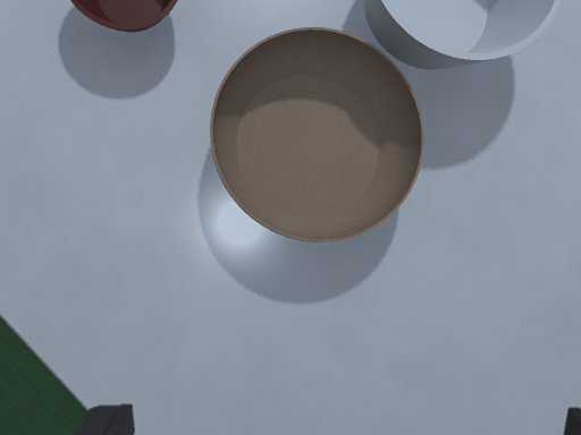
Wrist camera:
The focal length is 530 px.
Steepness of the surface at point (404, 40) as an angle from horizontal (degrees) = 77 degrees
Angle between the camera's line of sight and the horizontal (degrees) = 80 degrees
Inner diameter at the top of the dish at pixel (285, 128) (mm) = 146 millimeters
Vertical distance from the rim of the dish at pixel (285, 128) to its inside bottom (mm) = 43 millimeters
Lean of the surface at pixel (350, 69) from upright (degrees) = 33 degrees
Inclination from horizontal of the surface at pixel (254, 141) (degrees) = 0 degrees
